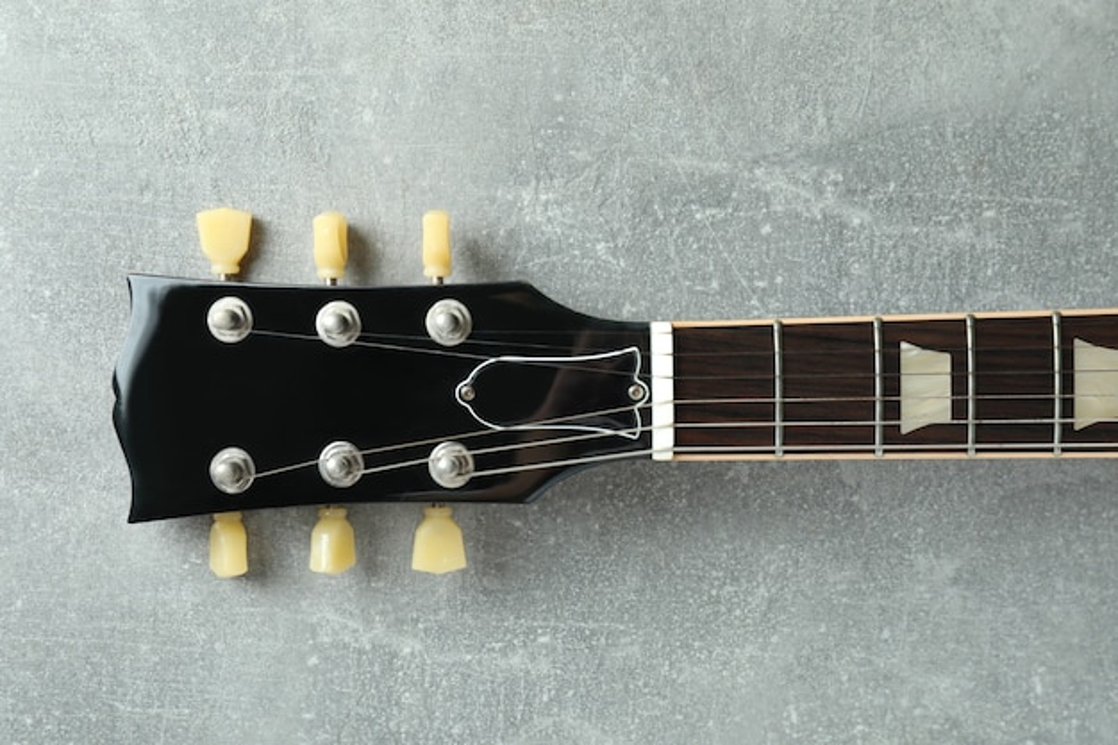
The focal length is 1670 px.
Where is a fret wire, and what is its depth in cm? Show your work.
Pixel: (1056, 385)
Edge pixels: (1056, 311), (1058, 454)
Size in pixels = sqrt((1058 - 1056)^2 + (454 - 311)^2) = 143 px
Actual size: about 4.7 cm
Distance = focal length * actual size / size in pixels = 1670 * 4.7 / 143 = 54.9 cm
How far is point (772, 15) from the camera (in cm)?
59.6
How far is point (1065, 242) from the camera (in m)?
0.593
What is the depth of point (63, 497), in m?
0.610
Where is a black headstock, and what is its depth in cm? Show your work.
Pixel: (370, 393)
Edge pixels: (118, 399), (649, 383)
Size in pixels = sqrt((649 - 118)^2 + (399 - 383)^2) = 531 px
Actual size: about 17.1 cm
Distance = focal length * actual size / size in pixels = 1670 * 17.1 / 531 = 53.8 cm
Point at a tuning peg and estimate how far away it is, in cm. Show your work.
Pixel: (224, 238)
Edge pixels: (222, 208), (225, 277)
Size in pixels = sqrt((225 - 222)^2 + (277 - 208)^2) = 69 px
Actual size: about 2.4 cm
Distance = focal length * actual size / size in pixels = 1670 * 2.4 / 69 = 58.1 cm
